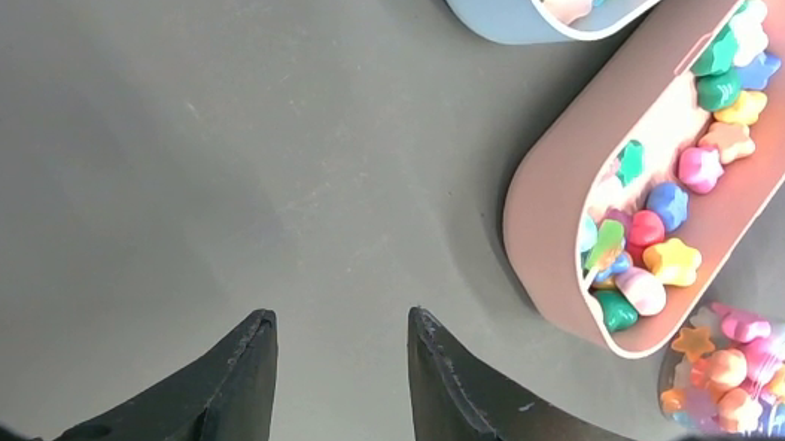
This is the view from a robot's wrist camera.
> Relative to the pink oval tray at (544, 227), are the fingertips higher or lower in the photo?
lower
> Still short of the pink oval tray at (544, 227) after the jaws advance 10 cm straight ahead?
no
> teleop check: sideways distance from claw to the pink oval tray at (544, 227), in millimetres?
76 mm to the right
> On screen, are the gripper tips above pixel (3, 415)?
yes
